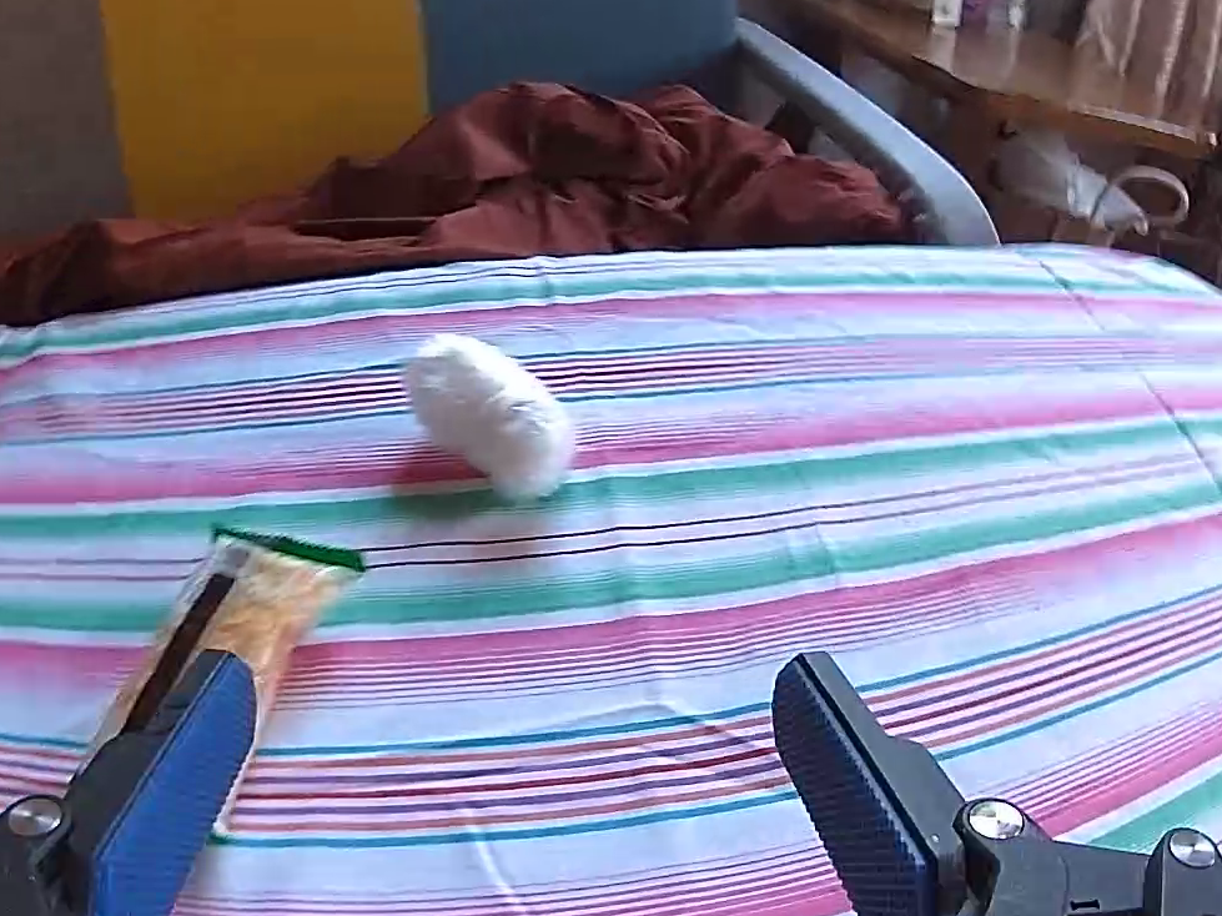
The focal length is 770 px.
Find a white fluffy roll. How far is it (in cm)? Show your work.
Position in the image: (492, 428)
Edges: (415, 355), (567, 476)
Apparent size = sqrt((567 - 415)^2 + (476 - 355)^2) = 194 px
True size ≈ 7.8 cm
Depth = focal length * true size / apparent size = 770 * 7.8 / 194 = 31.0 cm
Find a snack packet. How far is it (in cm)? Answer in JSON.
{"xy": [254, 623], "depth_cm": 23.9}
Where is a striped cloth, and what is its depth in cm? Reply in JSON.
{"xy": [767, 573], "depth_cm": 27.6}
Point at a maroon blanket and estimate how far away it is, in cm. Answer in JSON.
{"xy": [466, 200], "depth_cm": 52.5}
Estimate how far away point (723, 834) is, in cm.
20.5
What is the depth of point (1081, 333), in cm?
38.2
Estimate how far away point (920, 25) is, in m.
0.884
